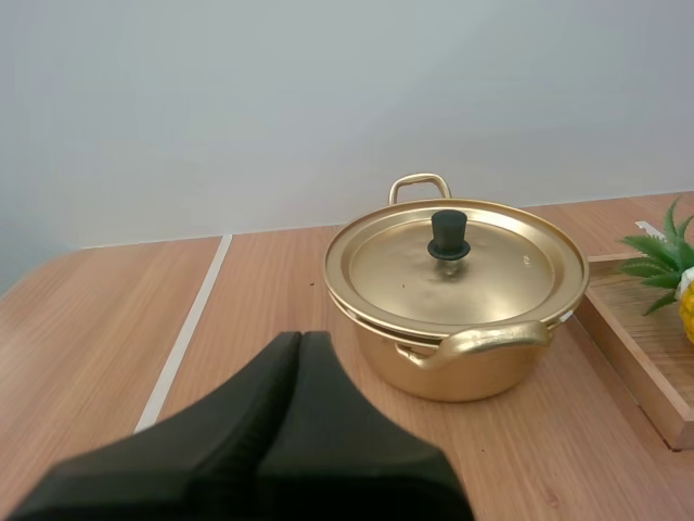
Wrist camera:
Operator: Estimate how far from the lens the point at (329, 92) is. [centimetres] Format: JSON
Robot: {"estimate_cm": 42.1}
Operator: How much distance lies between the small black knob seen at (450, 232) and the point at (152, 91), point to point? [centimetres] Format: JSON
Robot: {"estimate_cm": 33.8}
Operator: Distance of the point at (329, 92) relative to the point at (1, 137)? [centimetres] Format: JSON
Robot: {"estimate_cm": 34.8}
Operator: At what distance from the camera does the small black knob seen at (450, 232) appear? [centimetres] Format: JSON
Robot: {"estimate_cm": 26.8}
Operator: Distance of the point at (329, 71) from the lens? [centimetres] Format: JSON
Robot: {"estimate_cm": 41.0}
